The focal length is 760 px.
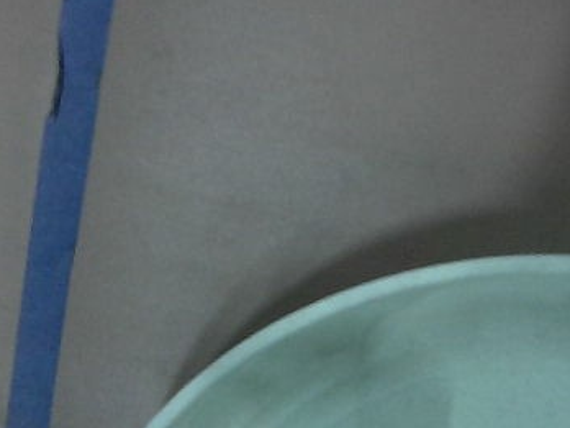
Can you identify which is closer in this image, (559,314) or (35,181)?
(559,314)

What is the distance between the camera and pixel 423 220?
6.10 inches

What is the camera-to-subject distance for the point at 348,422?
0.534ft

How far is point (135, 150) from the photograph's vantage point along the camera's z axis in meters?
0.163

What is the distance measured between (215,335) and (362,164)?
5.0 cm

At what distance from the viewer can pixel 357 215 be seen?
0.515 ft

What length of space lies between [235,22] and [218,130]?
2.2cm

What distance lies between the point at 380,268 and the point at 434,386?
0.028 m

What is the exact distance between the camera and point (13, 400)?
0.594ft

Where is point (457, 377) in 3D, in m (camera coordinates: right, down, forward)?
(0.036, 0.035, 0.156)

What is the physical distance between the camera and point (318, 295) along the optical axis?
162 millimetres

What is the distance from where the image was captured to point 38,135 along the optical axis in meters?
0.167

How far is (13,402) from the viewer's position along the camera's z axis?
7.13 inches

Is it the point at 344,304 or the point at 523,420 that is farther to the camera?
the point at 523,420

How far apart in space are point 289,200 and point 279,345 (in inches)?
1.32

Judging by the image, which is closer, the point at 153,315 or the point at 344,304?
the point at 344,304

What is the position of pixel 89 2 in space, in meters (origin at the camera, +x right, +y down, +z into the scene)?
(-0.039, -0.042, 0.159)

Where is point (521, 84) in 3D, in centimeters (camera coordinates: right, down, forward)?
(4.7, -2.6, 14.6)

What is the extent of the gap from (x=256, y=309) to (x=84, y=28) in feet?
0.221

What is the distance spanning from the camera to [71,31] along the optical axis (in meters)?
0.161

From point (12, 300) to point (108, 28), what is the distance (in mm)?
64
